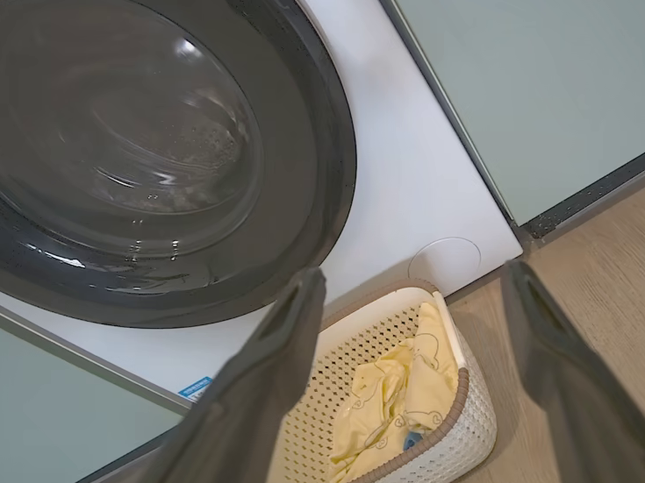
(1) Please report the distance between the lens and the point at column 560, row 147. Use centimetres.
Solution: The point at column 560, row 147 sits about 50.3 cm away.
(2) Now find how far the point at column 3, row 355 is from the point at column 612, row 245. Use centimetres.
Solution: The distance is about 86.9 cm.
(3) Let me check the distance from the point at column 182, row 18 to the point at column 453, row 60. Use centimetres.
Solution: About 26.0 cm, straight-line.
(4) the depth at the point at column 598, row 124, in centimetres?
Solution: Its depth is about 48.4 cm.
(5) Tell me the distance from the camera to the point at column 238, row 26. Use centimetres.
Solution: 38.5 cm.
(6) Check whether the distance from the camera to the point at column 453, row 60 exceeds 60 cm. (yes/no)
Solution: No.
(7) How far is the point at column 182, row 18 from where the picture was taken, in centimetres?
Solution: Its depth is about 39.4 cm.
